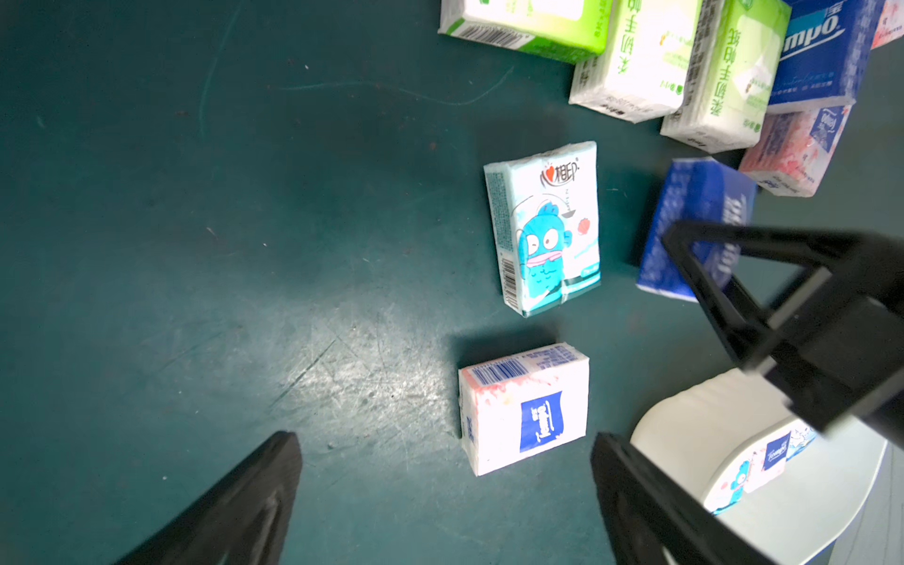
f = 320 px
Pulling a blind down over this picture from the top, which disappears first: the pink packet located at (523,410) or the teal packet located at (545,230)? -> The teal packet.
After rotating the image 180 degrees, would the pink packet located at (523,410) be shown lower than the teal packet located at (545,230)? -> No.
